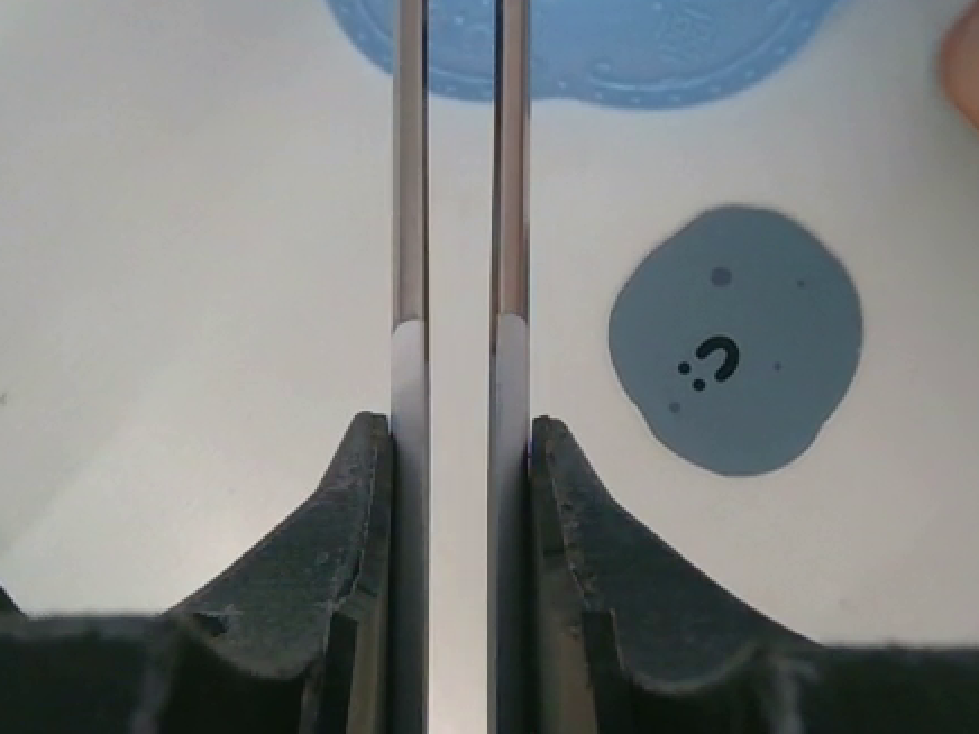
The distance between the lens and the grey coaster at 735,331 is 13.0 in.
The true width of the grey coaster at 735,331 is 3.3 in.
